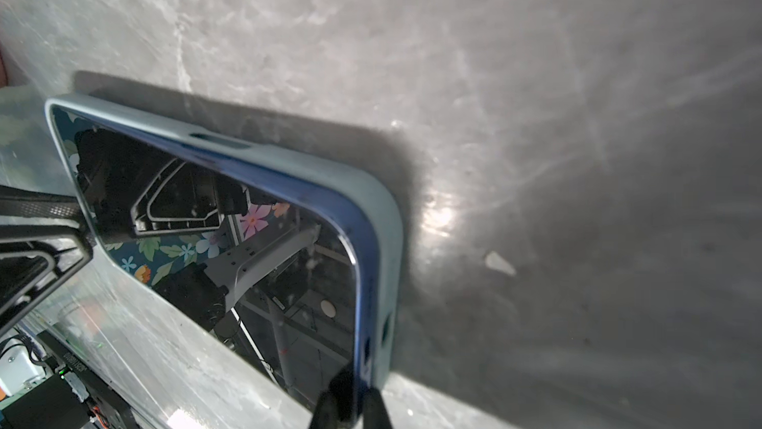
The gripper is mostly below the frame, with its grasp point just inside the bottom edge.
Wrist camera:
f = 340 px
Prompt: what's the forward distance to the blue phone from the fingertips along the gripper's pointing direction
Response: Still 1 inch.

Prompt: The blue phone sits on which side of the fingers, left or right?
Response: Pretty sure it's left.

